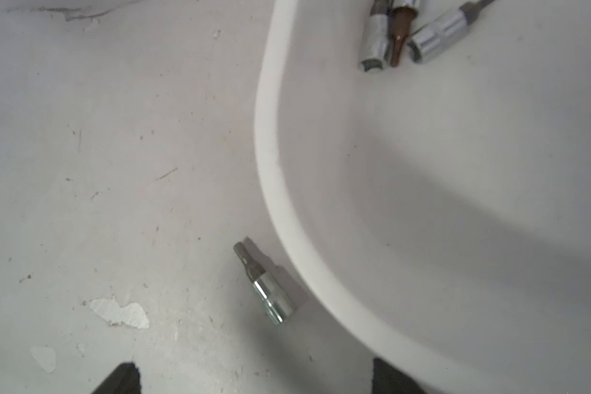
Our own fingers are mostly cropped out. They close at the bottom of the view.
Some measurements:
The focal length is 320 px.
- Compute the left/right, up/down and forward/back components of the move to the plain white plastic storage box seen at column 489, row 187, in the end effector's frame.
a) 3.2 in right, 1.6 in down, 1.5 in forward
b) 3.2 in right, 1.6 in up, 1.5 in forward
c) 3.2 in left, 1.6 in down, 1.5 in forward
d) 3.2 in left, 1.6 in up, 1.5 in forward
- b
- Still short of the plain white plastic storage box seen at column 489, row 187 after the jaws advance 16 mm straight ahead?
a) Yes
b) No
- a
